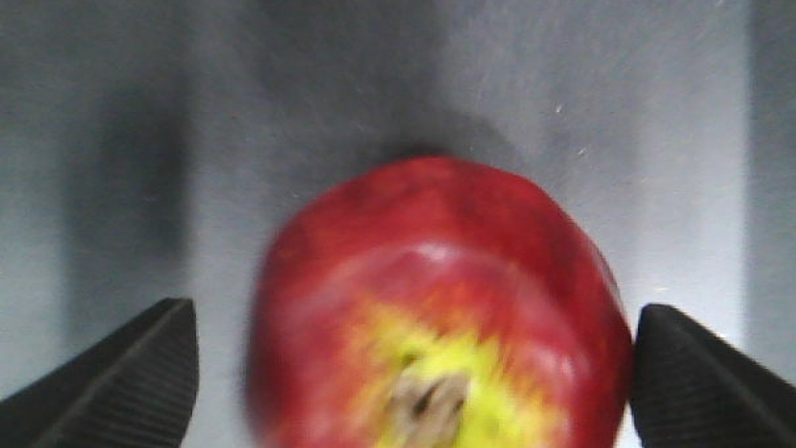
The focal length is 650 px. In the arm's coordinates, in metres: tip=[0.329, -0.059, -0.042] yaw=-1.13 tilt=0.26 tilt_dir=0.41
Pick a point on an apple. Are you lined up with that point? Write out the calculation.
Apple: pixel (440, 352)
Spot straight below the gripper: (425, 349)
Offset right in the image ≈ 0.002 m
Offset up in the image ≈ 0.007 m
Image right, in the arm's axes = (cos(yaw), sin(yaw)) = (cos(-1.13), sin(-1.13)) = (0.427, -0.904)
Image up, in the arm's axes = (-sin(yaw), cos(yaw)) = (0.904, 0.427)
Move = offset right × image right + offset up × image up = 0.002 × (0.427, -0.904) + 0.007 × (0.904, 0.427) = (0.007, 0.001) m
New position = tip + move = (0.329, -0.059) + (0.007, 0.001) = (0.336, -0.058) m
Length of the move = √(0.007² + 0.001²) = 0.007 m
Lined up (within 0.02 m)? 0.007 < 0.02, so yes
